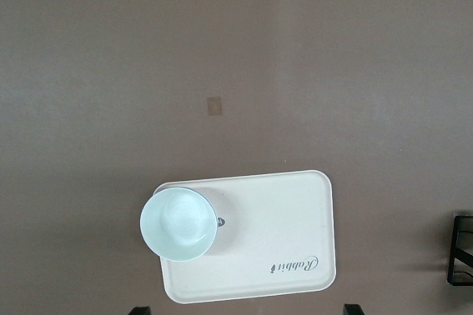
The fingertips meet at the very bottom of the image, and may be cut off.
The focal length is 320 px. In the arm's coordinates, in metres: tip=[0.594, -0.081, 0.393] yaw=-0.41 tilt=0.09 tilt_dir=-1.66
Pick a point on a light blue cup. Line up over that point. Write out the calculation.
Light blue cup: at (178, 217)
Where the gripper would land: (256, 185)
Error right in the image ≈ -0.133 m
Error up in the image ≈ -0.048 m
Image right, in the arm's axes = (cos(yaw), sin(yaw)) = (cos(-0.41), sin(-0.41)) = (0.917, -0.399)
Image up, in the arm's axes = (-sin(yaw), cos(yaw)) = (0.399, 0.917)
Move = error right × image right + error up × image up = -0.133 × (0.917, -0.399) + (-0.048) × (0.399, 0.917) = (-0.141, 0.009) m
Target = tip + move = (0.594, -0.081) + (-0.141, 0.009) = (0.453, -0.072) m
Distance to move = √((-0.141)² + 0.009²) = 0.141 m
Lined up before moving (within 0.02 m)? 0.141 ≥ 0.02, so no
